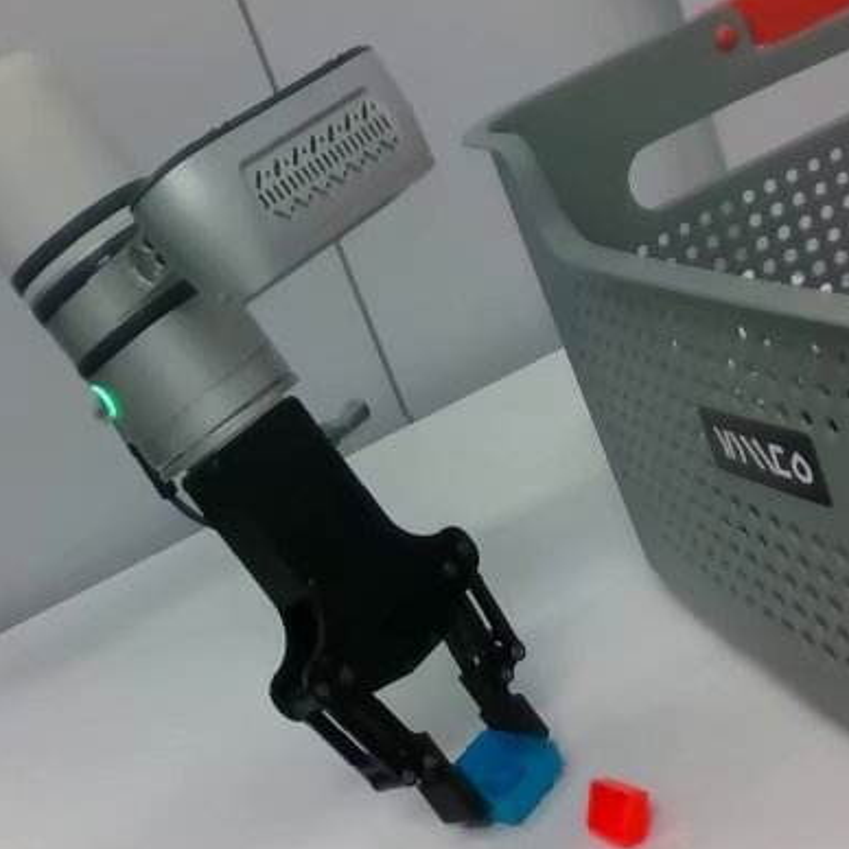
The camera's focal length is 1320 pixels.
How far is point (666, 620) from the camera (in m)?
0.521
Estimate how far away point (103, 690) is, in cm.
66.3
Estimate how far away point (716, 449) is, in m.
0.407
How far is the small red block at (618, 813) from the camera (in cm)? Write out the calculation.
Real span ~ 1.9 cm
Opposite edges: (615, 843), (621, 784)
Span in pixels = sqrt((621 - 615)**2 + (843 - 784)**2) = 59 px
Distance = focal length * real span / span in pixels = 1320 * 1.9 / 59 = 42.5 cm
